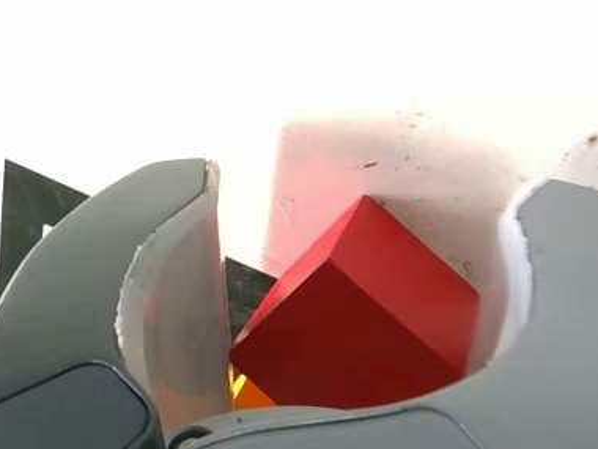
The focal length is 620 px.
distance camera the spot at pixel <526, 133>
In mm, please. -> ~149 millimeters
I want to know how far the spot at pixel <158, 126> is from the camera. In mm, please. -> ~176 millimeters
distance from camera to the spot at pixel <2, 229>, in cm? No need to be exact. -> ~21 centimeters
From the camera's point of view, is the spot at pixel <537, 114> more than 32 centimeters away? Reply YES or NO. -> NO
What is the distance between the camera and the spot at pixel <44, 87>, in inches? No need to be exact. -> ~7 inches
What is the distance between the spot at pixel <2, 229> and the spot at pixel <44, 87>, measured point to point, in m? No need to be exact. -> ~0.06 meters
